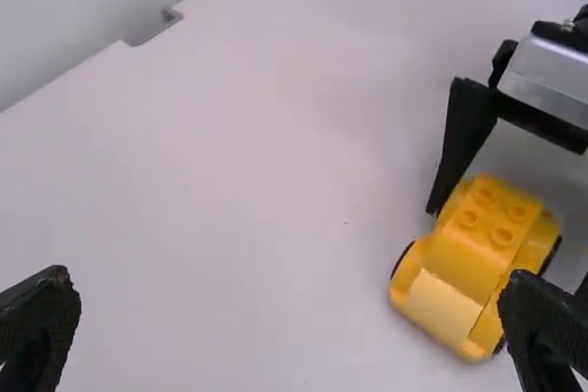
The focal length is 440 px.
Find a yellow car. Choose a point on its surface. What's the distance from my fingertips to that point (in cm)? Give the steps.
Where the fingertips would meet: pixel (286, 293), depth ≈ 9.5 cm
Yellow car: pixel (472, 260), depth ≈ 20.6 cm
Forward = object depth - fingertip depth = 20.6 - 9.5 = 11.1 cm
Right of the fingertips ≈ 8.8 cm
Down from the fingertips ≈ 2.5 cm
Total distance = √(forward² + right² + down²) = √(11.1² + 8.8² + 2.5²) = 14.4 cm
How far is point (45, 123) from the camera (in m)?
0.39
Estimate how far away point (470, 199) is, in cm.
22.0
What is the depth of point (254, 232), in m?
0.28
